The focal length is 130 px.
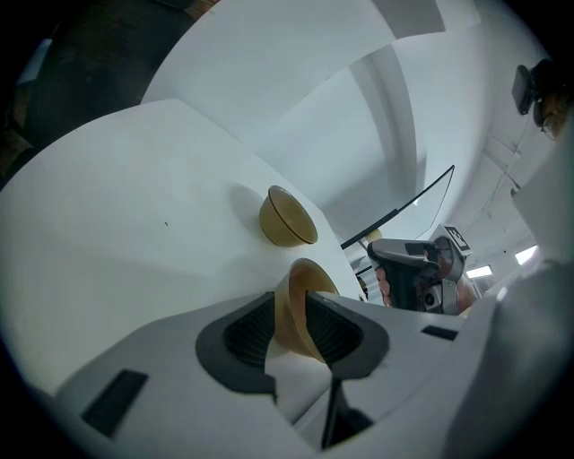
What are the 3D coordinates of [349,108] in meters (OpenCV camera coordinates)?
(0.290, -0.567, 0.488)

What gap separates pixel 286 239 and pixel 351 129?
729 mm

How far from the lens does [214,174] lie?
0.190 metres

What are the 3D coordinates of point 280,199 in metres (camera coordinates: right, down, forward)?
(-0.014, -0.051, 0.238)

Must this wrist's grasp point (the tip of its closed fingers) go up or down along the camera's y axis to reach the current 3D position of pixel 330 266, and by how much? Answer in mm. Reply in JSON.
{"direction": "down", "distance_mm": 52}

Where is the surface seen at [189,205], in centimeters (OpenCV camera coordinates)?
(-10.5, -2.4, 12.5)

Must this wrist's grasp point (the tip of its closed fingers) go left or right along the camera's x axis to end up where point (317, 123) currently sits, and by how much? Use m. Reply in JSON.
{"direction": "right", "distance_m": 0.129}

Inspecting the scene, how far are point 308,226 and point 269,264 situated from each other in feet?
0.339

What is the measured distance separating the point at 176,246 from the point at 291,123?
64.3cm

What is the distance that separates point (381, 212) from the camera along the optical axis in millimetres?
1240

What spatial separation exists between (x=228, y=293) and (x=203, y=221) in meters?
0.077

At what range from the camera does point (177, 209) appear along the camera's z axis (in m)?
0.110

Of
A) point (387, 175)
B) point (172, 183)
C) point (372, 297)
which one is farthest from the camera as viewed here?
point (372, 297)

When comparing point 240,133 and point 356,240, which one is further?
point 356,240

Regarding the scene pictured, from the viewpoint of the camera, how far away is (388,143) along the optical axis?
25.94 inches

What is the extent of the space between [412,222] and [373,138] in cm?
81.1

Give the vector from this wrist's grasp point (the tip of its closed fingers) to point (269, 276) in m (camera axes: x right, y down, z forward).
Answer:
(-0.031, 0.007, 0.051)

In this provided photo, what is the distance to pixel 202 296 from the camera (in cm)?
8.9

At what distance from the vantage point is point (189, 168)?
0.492 ft

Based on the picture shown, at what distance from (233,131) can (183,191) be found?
1.121 feet

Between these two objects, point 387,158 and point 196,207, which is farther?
point 387,158

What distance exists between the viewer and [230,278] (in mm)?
118

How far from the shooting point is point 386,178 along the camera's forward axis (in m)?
0.888

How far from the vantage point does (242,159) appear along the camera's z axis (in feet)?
1.016

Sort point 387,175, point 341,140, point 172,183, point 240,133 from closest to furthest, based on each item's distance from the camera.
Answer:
point 172,183, point 240,133, point 341,140, point 387,175

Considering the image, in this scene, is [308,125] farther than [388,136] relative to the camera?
No

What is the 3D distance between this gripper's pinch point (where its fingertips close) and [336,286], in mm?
237
